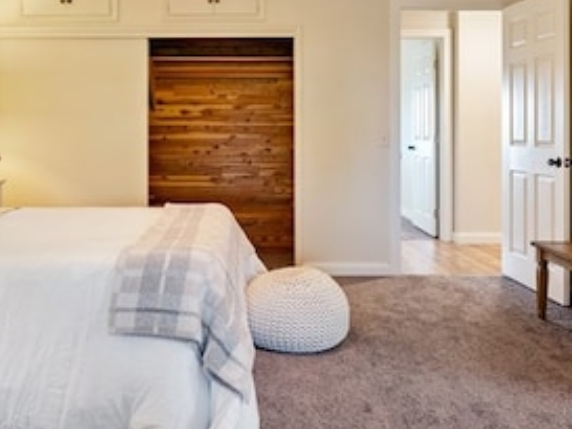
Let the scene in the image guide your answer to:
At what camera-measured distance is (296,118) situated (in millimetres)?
4210

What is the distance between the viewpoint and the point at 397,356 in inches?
114

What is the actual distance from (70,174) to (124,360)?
2.81 m

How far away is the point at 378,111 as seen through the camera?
427cm

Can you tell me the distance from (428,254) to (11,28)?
4050mm

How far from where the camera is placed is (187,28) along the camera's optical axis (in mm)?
4012

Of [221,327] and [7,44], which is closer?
[221,327]

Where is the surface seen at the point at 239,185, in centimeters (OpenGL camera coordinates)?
(-44, 29, -503)

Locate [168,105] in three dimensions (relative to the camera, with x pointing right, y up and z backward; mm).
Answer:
(-1072, 991, -4809)

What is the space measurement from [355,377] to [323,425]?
1.54ft

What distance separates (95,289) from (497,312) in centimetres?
268

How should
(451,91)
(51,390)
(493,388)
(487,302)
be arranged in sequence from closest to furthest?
(51,390) → (493,388) → (487,302) → (451,91)

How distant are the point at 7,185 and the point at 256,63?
2.31m

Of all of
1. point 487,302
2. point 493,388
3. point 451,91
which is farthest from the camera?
point 451,91

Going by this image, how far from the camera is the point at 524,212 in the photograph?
4.16 meters

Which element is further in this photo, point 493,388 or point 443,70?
point 443,70

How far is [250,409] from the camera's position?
1.72 m

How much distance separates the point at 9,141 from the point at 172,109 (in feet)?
4.65

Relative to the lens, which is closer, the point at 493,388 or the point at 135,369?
the point at 135,369

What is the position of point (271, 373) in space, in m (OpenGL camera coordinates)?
(-0.09, -0.70, -2.64)

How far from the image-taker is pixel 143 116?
413cm

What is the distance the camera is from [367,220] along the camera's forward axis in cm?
439

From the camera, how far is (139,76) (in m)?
4.08
